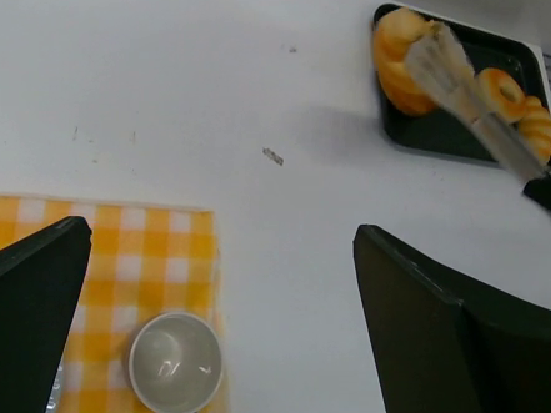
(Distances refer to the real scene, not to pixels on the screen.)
* **the spot at pixel (165, 55)–the spot at pixel (420, 165) distance:** 0.391 m.
* **Euclidean the spot at pixel (256, 257)–the tray at (416, 134):** 0.324 m.
* **the spot at pixel (420, 165) distance from lens:** 0.725 m.
* **depth at the spot at pixel (165, 55):** 0.592 m.
* **depth reading for the spot at pixel (235, 136):** 0.605 m.
* **the tray at (416, 134) depth:** 0.735 m.
* **estimated depth of the spot at pixel (516, 36):** 0.911 m.
* **greater camera distance (the spot at pixel (256, 257), the spot at pixel (540, 267)):** The spot at pixel (540, 267).
